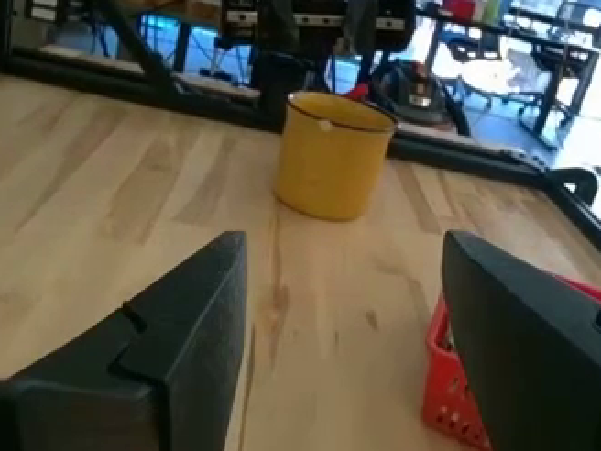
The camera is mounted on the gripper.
[request] How far does the hand need to go straight ahead to be even with the red basket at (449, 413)?
A. 159 millimeters
B. 90 millimeters
[reply] A.
[request] Does reaching the red basket mean moving the hand left or right?
A. left
B. right
[reply] B.
[request] In the wrist camera, up or down from the end effector centerline, how far is the red basket?
A. 185 millimeters down
B. 185 millimeters up
[reply] A.
